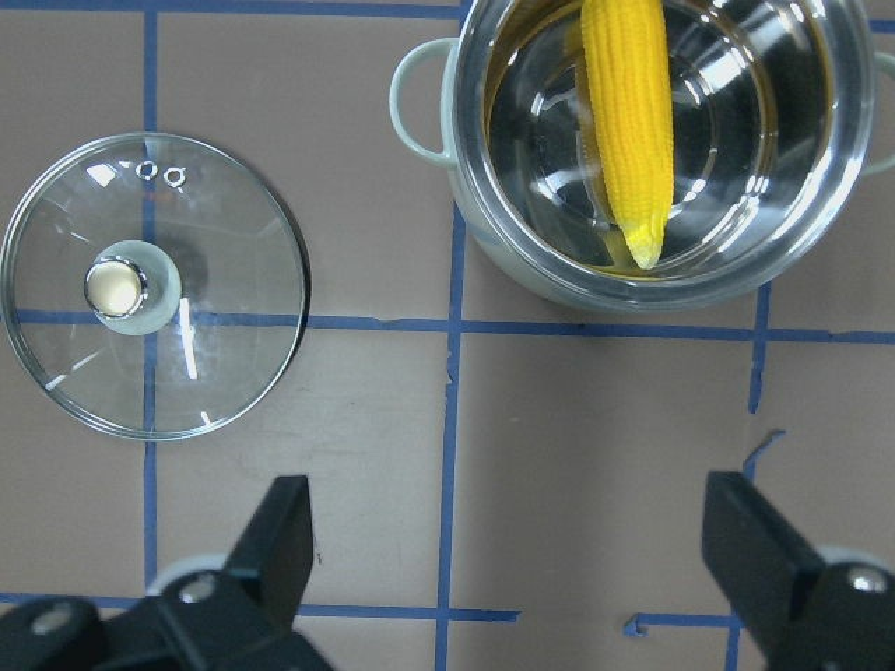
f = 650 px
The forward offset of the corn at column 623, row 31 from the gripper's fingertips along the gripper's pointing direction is 27.5 centimeters.
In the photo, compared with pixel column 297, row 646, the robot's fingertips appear higher.
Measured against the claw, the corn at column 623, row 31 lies right.
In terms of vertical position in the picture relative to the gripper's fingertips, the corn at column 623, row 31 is further up.
